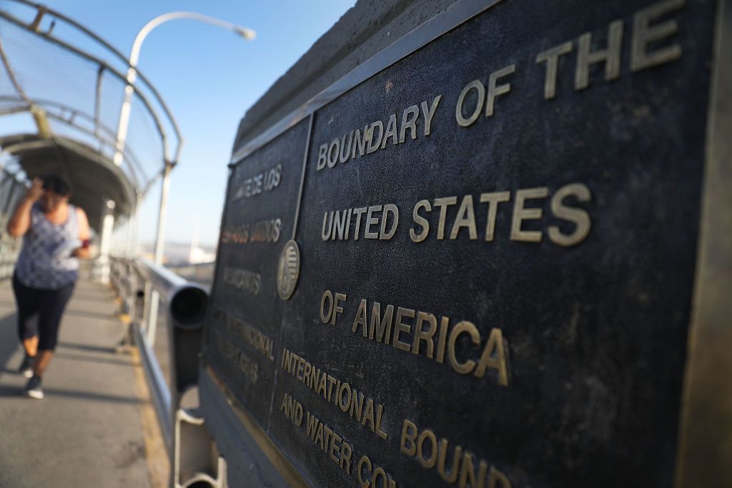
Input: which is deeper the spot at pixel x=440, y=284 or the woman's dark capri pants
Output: woman's dark capri pants
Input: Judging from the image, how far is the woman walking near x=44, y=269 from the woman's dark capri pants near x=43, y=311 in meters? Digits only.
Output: 0.32
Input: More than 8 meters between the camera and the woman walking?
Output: No
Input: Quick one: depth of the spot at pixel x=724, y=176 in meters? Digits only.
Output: 1.36
